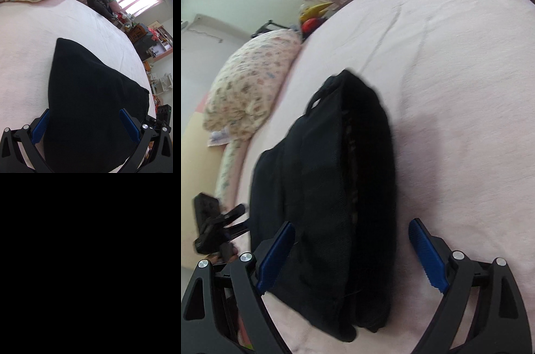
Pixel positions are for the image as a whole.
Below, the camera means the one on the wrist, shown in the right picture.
Question: Camera distance of the patterned pillow at (248, 87)? (in mm) A rough figure will do. Digits only.
Answer: 481

Question: Is pixel (378, 126) nearer than 70 mm to the camera or not?
Answer: no

Question: Which is nearest the camera out of pixel (266, 114) and pixel (401, 301)?
Answer: pixel (401, 301)

Question: How far away does pixel (391, 211) sit from the point where this was shot? (in mm) A rough figure will do. Digits only.
Answer: 111

Question: Quick one: depth of pixel (478, 158)? (in mm) A rough figure will do. Digits only.
Answer: 91

Question: How far into the scene is pixel (484, 261), counting from the camera? (in mm) A rough figure will do. Digits only.
Answer: 70

Question: Checking: how far is the patterned pillow at (248, 87) from pixel (266, 114)? (in mm) A rough figure will do. Digits only.
Answer: 144

Question: What's the distance to pixel (221, 251) from the camera position? (in mm) A rough figure will do. Digits only.
Answer: 217

